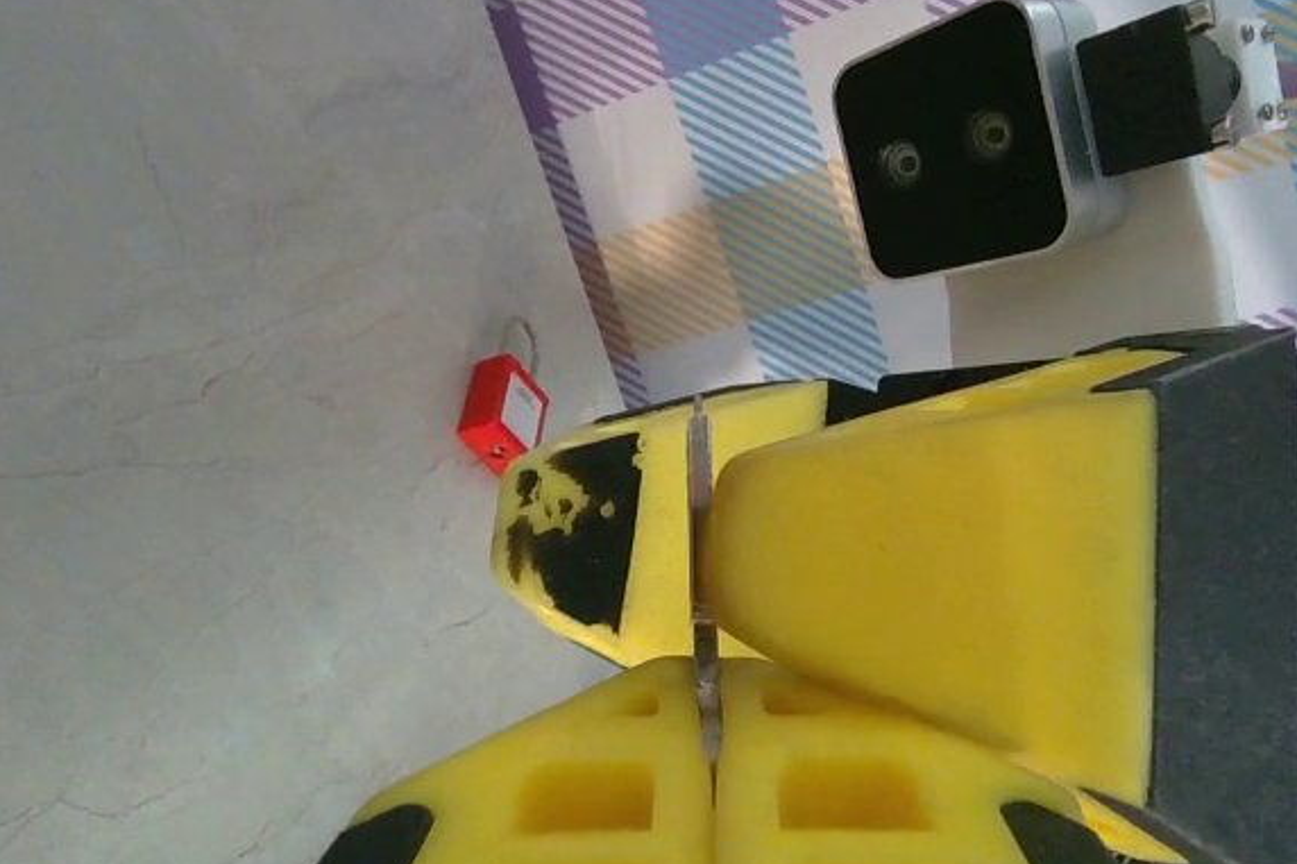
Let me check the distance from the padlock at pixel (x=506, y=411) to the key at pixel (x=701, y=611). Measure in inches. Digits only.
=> 13.6
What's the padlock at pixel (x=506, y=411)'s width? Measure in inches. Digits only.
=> 1.7
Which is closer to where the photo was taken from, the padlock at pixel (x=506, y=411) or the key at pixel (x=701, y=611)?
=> key
